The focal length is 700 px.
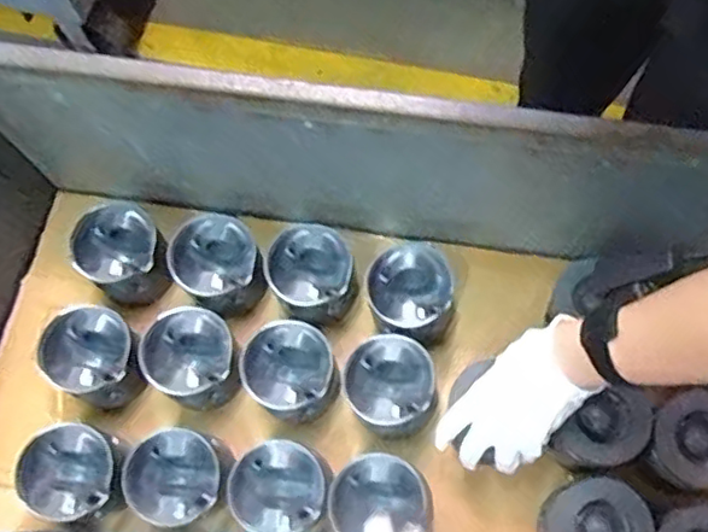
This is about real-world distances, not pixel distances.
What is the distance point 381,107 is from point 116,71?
0.749ft

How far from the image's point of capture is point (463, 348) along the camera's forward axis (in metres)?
0.77

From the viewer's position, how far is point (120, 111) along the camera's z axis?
69.3 centimetres

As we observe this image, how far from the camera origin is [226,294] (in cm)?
73.2

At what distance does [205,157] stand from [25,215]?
8.98 inches

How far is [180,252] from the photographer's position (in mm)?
749

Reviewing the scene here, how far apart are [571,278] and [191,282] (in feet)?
1.28

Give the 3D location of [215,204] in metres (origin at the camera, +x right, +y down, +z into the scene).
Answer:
(-0.155, -0.067, 0.817)

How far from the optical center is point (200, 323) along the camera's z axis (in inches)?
27.69

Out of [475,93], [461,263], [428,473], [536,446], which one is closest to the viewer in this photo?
[536,446]

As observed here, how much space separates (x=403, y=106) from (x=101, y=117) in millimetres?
302

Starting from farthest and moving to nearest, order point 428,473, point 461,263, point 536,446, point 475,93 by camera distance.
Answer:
1. point 475,93
2. point 461,263
3. point 428,473
4. point 536,446

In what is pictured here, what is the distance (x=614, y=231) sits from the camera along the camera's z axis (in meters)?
0.70

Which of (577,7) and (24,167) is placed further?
(24,167)

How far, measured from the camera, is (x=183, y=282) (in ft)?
2.40

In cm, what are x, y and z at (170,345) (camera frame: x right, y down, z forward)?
(-18.2, 8.2, 71.6)

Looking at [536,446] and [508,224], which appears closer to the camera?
[536,446]

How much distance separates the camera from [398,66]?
138.7cm

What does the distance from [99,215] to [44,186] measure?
0.366ft

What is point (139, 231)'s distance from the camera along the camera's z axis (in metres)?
0.76

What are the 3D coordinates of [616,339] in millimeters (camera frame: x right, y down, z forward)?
(177, 50, 456)

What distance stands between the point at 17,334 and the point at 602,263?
629mm

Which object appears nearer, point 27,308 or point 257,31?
point 27,308
